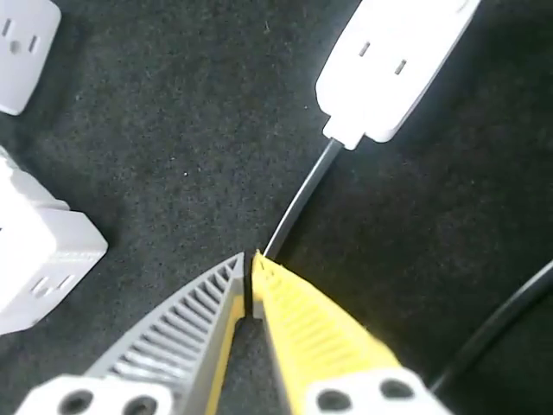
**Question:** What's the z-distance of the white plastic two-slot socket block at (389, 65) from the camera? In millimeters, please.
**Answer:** The camera is 112 millimeters from the white plastic two-slot socket block at (389, 65).

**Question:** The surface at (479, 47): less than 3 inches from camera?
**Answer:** no

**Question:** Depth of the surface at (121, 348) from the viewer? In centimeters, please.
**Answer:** Somewhere near 8.5 centimeters.

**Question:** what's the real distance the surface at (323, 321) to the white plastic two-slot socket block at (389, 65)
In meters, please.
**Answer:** roughly 0.074 meters

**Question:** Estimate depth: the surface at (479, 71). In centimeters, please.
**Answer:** The depth is 13.0 centimeters.

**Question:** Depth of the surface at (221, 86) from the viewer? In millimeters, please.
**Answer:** It's roughly 151 millimeters from the lens.

